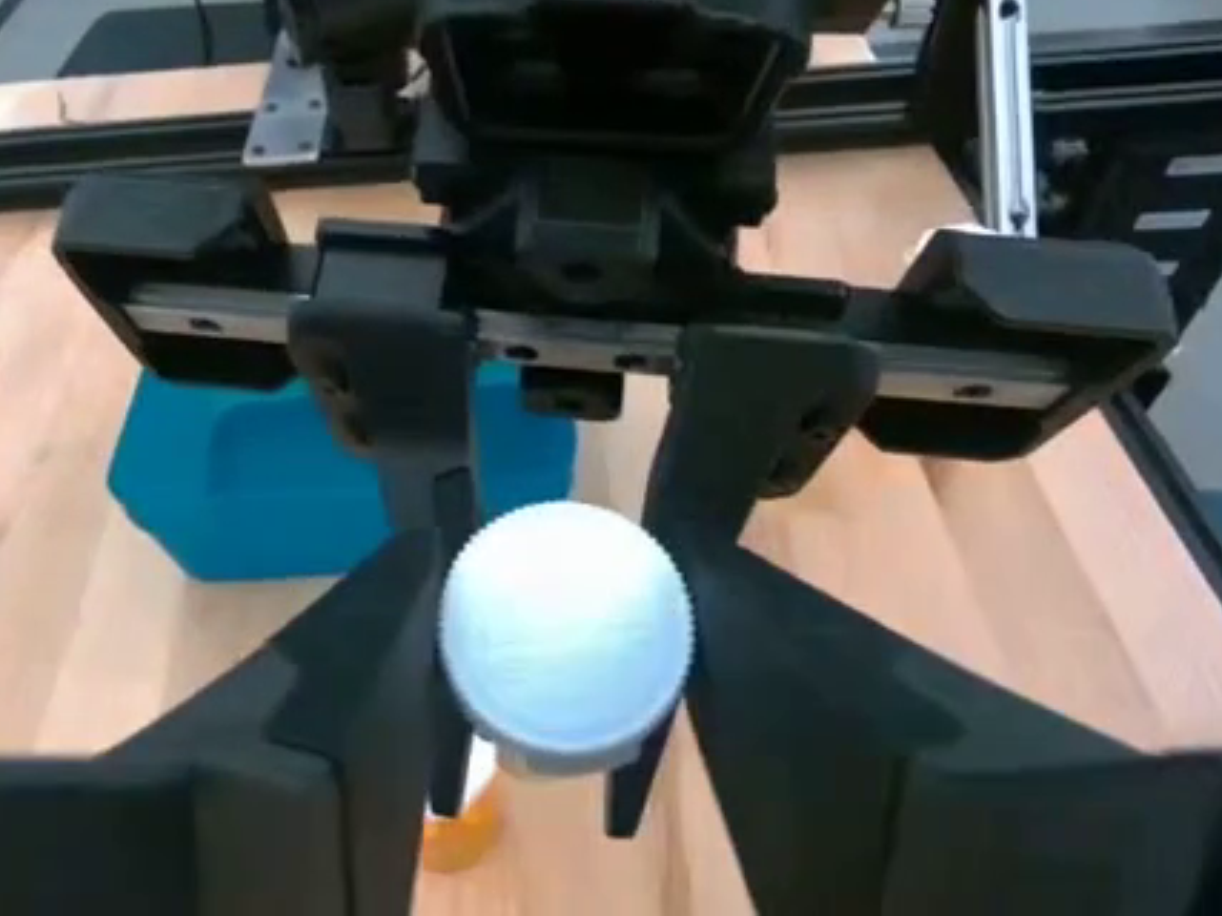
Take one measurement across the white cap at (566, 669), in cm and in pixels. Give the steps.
Physical size: about 2.7 cm
Edge pixels: (566, 502), (566, 774)
Size in pixels = 774 - 502 = 272 px
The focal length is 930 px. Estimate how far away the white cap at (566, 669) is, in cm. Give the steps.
Distance = focal length * physical size / size in pixels = 930 * 2.7 / 272 = 9.2 cm
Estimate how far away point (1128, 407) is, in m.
0.429
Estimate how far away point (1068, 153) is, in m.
0.601
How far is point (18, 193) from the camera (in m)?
0.609
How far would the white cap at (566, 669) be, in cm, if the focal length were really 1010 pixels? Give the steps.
Distance = focal length * physical size / size in pixels = 1010 * 2.7 / 272 = 10.0 cm
